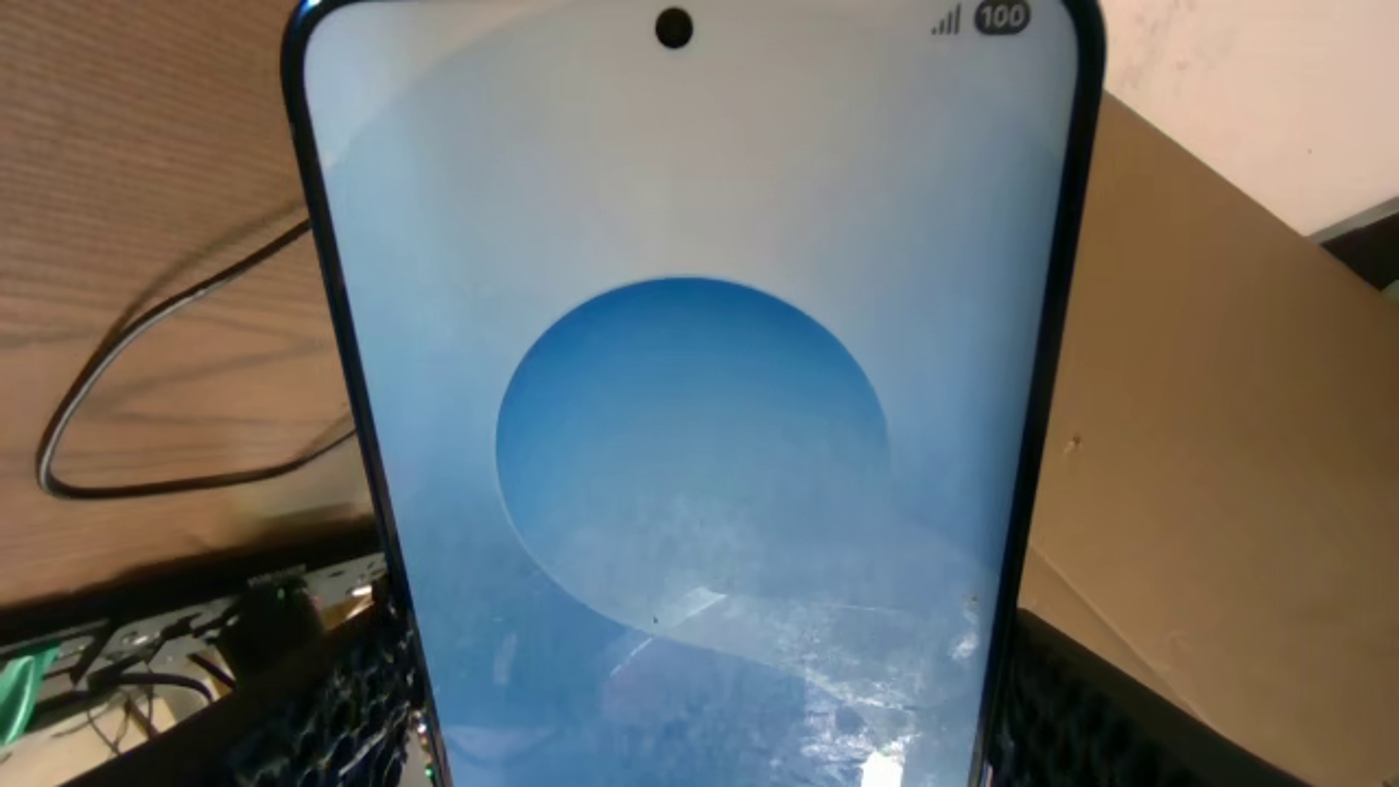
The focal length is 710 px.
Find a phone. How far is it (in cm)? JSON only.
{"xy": [696, 215], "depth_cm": 7.3}
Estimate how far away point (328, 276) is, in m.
0.076
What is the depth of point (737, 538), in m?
0.085
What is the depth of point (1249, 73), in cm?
57.8
